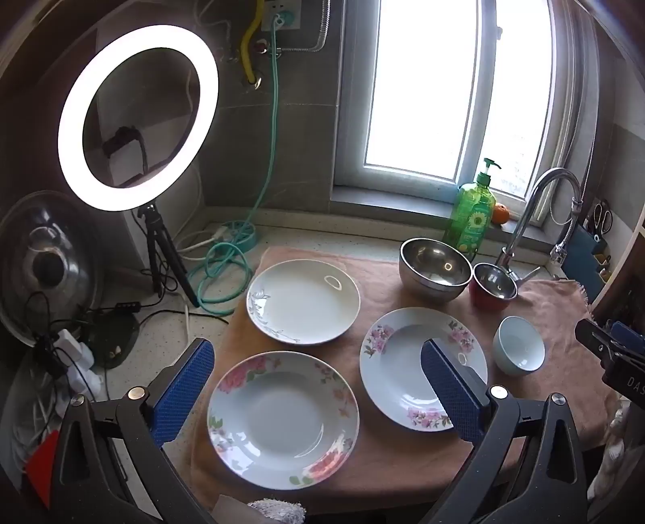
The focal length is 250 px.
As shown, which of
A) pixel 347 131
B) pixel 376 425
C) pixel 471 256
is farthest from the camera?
pixel 347 131

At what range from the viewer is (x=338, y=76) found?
1.347ft

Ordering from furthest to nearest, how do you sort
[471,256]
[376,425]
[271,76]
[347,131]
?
[347,131] > [471,256] > [271,76] > [376,425]

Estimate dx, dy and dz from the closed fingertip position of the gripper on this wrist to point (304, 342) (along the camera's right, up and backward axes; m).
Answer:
(-0.019, -0.070, -0.206)

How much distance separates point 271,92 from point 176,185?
1.012 ft

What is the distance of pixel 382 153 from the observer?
650mm

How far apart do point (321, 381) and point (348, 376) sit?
4.8 centimetres

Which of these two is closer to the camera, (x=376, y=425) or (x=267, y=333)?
(x=376, y=425)

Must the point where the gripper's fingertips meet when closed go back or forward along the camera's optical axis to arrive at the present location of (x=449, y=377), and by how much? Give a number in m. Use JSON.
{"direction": "back", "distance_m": 0.055}

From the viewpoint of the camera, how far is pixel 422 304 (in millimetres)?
421

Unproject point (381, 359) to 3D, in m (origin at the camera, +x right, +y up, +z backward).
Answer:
(0.089, -0.128, -0.324)

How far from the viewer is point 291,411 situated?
276 millimetres

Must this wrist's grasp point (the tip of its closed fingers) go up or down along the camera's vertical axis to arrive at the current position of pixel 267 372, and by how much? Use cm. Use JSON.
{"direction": "down", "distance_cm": 10.1}

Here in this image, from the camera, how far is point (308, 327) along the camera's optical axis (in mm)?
376

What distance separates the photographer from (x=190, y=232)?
572 millimetres

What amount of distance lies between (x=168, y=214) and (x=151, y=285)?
0.555 feet

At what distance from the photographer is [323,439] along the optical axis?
245 mm

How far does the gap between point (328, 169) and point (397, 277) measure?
0.295m

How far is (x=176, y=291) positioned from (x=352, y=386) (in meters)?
0.390

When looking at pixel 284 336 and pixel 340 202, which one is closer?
pixel 284 336

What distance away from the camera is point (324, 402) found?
28.0cm

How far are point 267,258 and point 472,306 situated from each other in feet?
1.386

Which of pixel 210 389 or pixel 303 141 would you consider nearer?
pixel 210 389

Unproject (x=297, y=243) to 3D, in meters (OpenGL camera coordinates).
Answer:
(-0.051, 0.061, -0.607)

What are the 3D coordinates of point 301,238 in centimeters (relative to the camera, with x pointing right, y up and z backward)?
(-4.2, 7.6, -62.5)

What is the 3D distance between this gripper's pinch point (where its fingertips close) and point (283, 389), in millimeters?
211

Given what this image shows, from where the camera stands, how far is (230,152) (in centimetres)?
54.9
